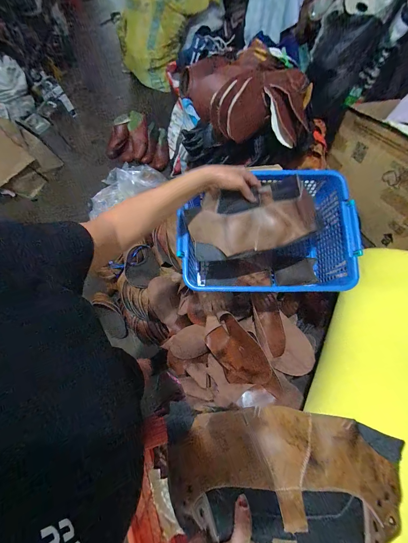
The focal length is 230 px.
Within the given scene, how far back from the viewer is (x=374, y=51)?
76.0 centimetres

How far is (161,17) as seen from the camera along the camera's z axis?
1.40 meters

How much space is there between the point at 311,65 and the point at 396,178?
0.49 metres

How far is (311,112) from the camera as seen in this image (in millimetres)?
941

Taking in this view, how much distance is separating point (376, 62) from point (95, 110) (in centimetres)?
171.4

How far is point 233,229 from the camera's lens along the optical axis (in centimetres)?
53.5

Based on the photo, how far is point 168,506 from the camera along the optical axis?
0.75 m

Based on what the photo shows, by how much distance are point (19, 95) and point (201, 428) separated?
2023 millimetres

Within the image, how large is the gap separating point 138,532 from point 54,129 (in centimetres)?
198.8

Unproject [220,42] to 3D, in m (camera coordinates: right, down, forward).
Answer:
(0.078, -1.110, 1.135)

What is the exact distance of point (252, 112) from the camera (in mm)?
759

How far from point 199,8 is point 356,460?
2.13 metres

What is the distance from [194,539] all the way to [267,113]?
1.00m

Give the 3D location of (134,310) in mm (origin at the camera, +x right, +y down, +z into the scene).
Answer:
(-338, 186, 1134)

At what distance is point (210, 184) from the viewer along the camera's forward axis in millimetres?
463

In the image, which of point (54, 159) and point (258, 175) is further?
point (54, 159)

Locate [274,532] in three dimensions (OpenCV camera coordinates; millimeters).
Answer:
(84, 311, 280)

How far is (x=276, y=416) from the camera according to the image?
0.35m

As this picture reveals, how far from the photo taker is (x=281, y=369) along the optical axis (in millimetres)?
668

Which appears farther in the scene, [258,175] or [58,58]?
[58,58]

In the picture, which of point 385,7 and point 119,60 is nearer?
point 385,7

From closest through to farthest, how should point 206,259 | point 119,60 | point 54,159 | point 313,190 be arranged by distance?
1. point 206,259
2. point 313,190
3. point 54,159
4. point 119,60

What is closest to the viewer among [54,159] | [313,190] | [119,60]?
[313,190]
